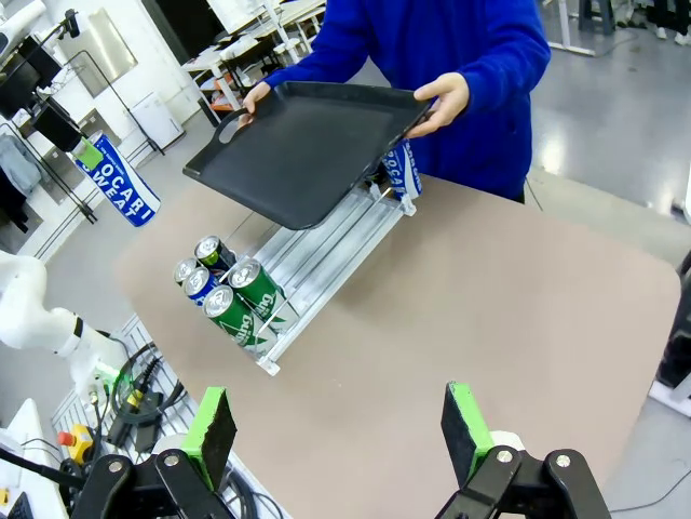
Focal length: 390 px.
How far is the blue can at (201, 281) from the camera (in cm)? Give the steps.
Actual size ≈ 4.7 cm
Opposite edges: (190, 297), (209, 272)
Size in pixels = √((209 - 190)² + (297 - 272)²) = 31 px
Depth = focal length · actual size / size in pixels = 390 · 4.7 / 31 = 59.1 cm
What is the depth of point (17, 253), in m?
3.216
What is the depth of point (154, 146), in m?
3.751
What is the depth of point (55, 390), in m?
2.190
